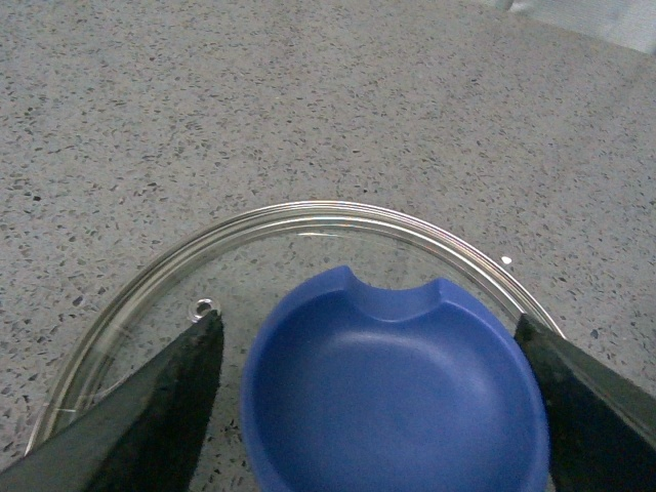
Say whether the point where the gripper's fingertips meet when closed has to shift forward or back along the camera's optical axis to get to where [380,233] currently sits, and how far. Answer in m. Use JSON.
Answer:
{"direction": "forward", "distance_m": 0.061}

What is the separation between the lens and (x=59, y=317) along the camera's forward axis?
124 mm

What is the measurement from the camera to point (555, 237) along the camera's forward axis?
0.594 ft

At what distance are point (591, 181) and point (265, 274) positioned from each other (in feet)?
0.584

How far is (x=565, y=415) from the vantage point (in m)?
0.080

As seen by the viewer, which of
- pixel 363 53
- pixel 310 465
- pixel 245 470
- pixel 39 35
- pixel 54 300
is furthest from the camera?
pixel 363 53

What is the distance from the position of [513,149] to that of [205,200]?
0.159 m

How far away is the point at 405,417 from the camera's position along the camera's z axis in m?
0.081

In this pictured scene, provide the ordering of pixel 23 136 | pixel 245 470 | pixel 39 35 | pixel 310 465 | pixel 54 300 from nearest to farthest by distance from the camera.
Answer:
pixel 310 465
pixel 245 470
pixel 54 300
pixel 23 136
pixel 39 35

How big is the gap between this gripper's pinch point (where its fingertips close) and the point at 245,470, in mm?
50

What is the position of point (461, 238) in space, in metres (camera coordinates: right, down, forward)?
(0.056, -0.006, 0.169)

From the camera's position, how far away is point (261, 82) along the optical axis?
211 mm

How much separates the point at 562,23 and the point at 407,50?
15.8 cm

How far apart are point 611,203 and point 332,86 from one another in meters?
0.154

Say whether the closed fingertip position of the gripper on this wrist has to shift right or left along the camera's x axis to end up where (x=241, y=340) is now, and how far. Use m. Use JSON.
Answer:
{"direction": "left", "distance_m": 0.037}

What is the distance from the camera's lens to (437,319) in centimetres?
8.6

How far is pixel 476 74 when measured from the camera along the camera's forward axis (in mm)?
256

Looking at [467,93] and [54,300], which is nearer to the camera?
[54,300]

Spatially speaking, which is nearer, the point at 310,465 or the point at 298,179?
the point at 310,465

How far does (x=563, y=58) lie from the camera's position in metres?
0.291

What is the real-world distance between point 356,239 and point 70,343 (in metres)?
0.101

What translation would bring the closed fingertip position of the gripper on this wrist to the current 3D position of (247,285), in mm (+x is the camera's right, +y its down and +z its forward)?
(-37, -7, 38)

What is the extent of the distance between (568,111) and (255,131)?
0.194 meters

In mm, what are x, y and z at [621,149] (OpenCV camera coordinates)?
(170, -60, 234)

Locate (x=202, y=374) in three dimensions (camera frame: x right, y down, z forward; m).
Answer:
(-0.029, 0.028, 0.094)

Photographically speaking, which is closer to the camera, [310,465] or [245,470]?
[310,465]

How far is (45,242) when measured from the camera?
0.138 meters
